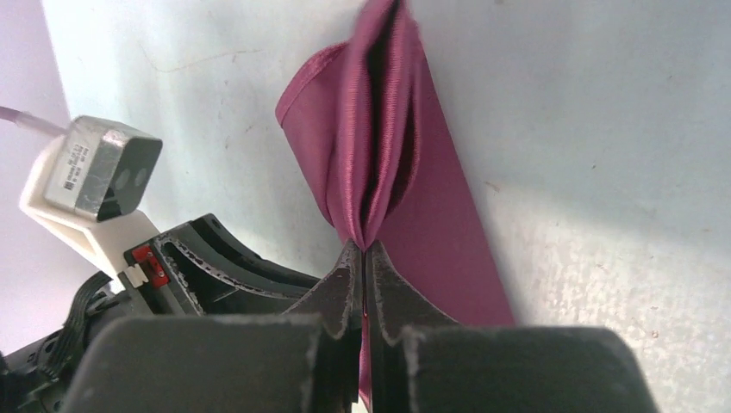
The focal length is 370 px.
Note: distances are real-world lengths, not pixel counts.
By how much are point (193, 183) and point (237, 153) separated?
7.8cm

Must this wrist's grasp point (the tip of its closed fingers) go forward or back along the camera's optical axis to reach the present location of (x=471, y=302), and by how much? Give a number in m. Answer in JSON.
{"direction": "forward", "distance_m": 0.032}

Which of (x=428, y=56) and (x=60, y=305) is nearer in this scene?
(x=428, y=56)

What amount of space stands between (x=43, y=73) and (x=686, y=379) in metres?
0.72

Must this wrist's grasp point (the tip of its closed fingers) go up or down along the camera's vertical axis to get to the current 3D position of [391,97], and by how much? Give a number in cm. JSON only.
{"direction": "up", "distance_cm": 5.5}

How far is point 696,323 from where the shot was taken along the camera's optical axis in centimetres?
13.4

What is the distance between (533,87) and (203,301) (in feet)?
0.56

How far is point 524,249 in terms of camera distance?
0.17 metres

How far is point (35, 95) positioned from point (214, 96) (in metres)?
0.41

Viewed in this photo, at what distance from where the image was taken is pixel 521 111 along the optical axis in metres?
0.15

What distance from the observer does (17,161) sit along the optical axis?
500 millimetres

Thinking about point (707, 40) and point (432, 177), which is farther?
point (432, 177)

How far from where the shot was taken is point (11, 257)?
515mm

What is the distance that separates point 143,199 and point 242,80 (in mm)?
225

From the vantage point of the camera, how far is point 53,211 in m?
0.16

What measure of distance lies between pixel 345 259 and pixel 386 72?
0.07 m

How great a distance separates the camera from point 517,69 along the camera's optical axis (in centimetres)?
15.0

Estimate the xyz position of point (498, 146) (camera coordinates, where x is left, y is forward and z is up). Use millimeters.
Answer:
(-56, 161, 26)

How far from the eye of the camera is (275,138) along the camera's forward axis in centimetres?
24.7

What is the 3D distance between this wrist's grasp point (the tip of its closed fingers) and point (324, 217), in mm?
83

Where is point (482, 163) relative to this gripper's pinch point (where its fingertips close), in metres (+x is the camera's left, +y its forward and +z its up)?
(-0.053, 0.018, 0.036)

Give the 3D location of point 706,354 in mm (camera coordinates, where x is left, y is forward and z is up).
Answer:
(-123, 135, -54)

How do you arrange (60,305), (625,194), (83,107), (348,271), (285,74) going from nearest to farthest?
1. (348,271)
2. (625,194)
3. (285,74)
4. (83,107)
5. (60,305)

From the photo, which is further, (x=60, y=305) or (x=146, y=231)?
(x=60, y=305)

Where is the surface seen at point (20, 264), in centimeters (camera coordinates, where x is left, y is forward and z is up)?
(49.6, 52.3, -8.2)

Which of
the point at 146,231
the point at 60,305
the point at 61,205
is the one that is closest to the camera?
the point at 61,205

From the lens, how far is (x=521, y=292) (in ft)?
0.56
